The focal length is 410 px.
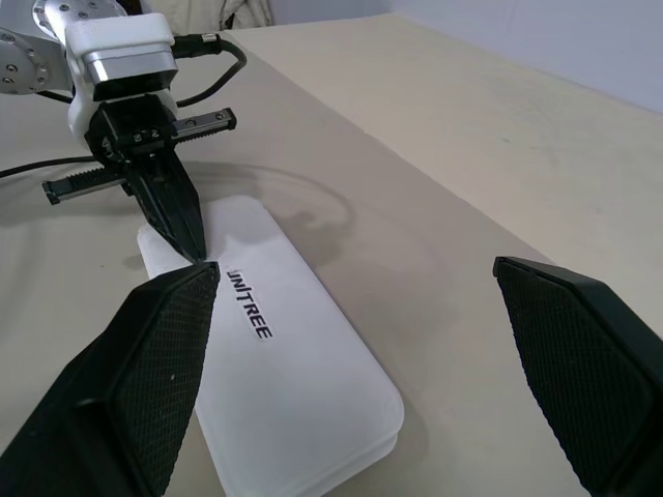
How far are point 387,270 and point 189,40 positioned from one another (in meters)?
0.201

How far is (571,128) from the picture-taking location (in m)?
0.483

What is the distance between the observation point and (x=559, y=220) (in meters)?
0.346

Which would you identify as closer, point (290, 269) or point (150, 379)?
point (150, 379)

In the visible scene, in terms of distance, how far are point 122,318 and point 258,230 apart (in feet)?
0.717

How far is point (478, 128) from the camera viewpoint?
0.479 meters

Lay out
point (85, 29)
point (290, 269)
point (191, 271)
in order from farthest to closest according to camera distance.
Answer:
point (290, 269)
point (85, 29)
point (191, 271)

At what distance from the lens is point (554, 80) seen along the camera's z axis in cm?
61.5

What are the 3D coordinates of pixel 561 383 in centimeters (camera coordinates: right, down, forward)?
(4.4, 2.5, 7.5)

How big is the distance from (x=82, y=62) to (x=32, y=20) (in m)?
0.093

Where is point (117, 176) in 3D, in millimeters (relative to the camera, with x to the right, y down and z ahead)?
(-131, -45, 255)

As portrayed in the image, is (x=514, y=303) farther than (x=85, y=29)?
No

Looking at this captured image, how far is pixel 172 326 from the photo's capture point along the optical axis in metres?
0.073

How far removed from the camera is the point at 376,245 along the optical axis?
0.995ft

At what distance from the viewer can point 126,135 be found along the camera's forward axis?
0.758ft

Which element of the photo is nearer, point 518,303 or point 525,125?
point 518,303

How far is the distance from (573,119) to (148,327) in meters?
0.580

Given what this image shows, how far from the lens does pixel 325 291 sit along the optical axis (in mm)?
249

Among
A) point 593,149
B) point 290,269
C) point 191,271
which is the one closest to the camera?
point 191,271

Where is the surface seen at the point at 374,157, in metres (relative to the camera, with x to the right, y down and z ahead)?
(0.049, -0.092, 0.412)

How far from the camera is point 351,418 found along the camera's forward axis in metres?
0.200

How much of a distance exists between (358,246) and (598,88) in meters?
0.521

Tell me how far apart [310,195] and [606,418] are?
30.2cm
